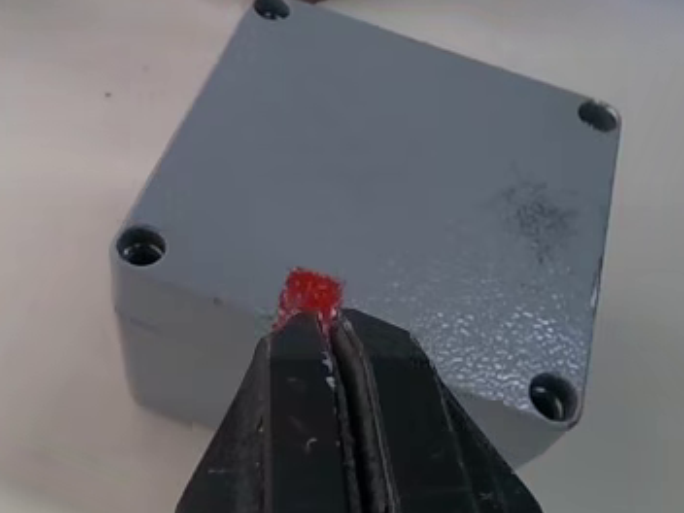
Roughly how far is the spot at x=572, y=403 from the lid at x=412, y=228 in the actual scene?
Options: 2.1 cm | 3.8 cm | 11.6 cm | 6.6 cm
3.8 cm

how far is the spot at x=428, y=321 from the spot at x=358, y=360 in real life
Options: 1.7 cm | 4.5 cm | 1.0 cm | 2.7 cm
4.5 cm

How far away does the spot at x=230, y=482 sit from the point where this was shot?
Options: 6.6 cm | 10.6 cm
6.6 cm

